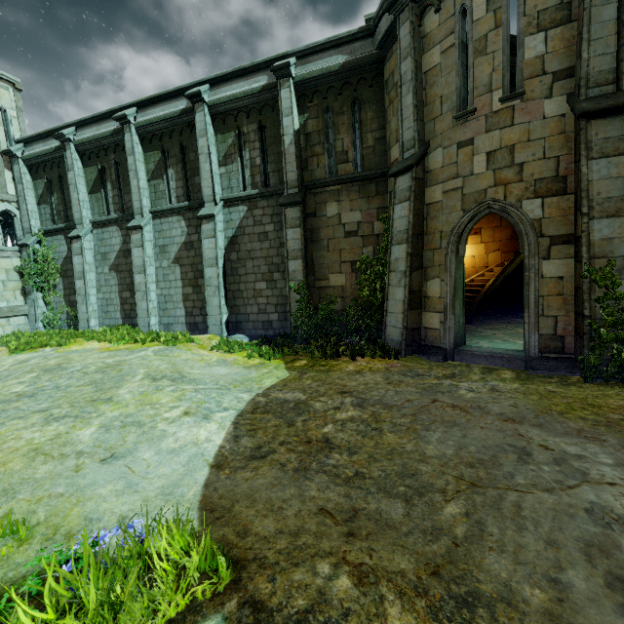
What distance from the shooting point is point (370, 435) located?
4.68 meters

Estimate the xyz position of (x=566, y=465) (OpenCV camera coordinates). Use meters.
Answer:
(3.01, 1.81, 3.68)

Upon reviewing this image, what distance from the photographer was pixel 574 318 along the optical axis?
271 inches

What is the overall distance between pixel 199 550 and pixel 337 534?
1.19 m

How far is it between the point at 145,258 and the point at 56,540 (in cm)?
1249

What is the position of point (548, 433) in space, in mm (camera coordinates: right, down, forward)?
(3321, 1705, 4383)

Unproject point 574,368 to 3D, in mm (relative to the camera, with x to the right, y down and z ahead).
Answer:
(5681, 1212, 6746)

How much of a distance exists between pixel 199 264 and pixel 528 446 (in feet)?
41.1

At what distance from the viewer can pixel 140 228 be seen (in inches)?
531

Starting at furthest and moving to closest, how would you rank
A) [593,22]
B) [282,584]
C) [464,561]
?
1. [593,22]
2. [464,561]
3. [282,584]

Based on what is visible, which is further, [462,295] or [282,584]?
[462,295]

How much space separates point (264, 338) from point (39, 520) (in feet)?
29.7

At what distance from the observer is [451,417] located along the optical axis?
5.04 meters

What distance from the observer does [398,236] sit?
9078mm

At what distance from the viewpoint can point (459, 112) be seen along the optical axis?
7.79m

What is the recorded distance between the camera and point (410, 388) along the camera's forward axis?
648 cm

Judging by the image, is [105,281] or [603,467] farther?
[105,281]

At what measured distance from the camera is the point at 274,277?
12.2 metres

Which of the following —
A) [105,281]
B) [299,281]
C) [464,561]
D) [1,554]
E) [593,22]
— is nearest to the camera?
[464,561]

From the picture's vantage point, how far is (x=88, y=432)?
4527mm

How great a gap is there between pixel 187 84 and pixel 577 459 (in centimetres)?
1603

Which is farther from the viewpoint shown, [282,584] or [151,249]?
[151,249]

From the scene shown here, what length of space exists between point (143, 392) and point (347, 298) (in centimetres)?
728
